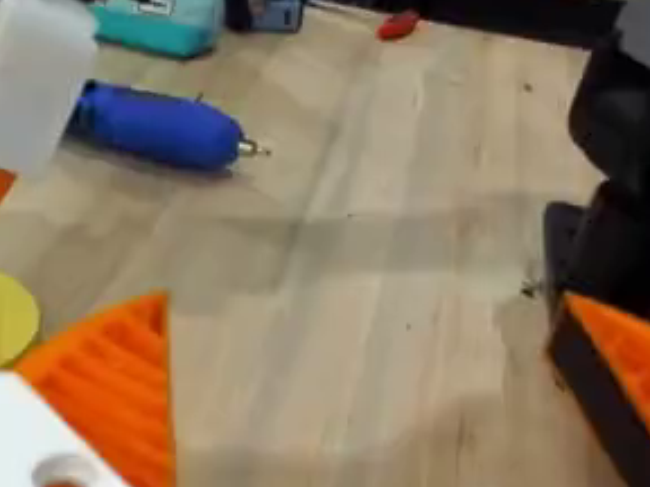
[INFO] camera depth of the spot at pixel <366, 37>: 89.6 centimetres
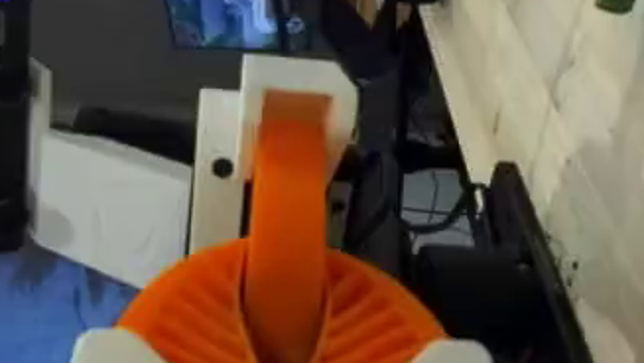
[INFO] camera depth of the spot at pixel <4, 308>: 234.3 centimetres
